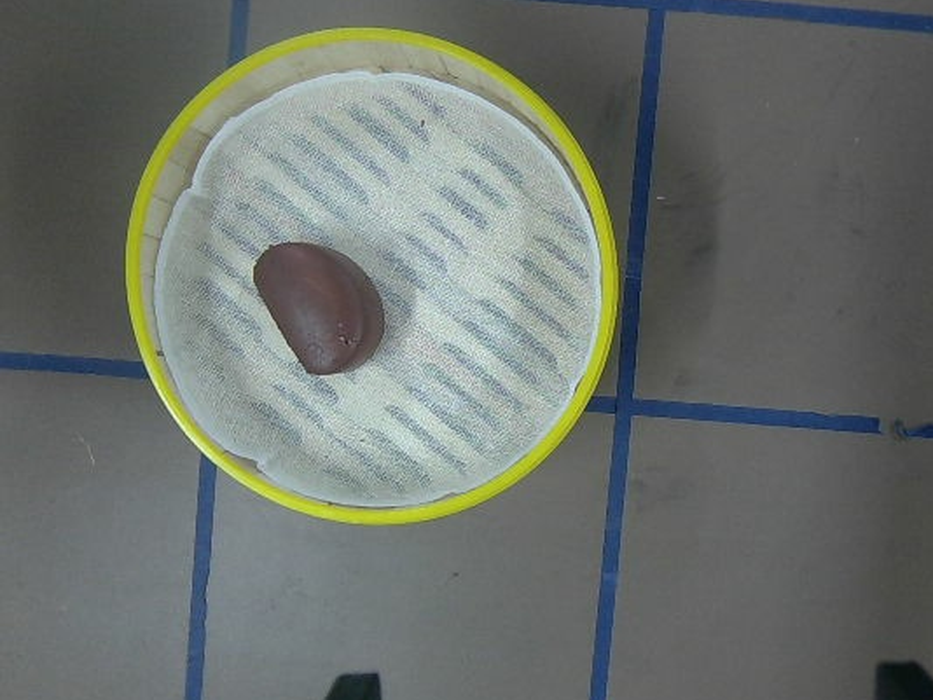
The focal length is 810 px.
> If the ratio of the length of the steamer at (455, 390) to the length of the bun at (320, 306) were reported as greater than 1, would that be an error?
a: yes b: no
b
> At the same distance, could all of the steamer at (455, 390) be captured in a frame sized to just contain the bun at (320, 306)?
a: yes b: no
b
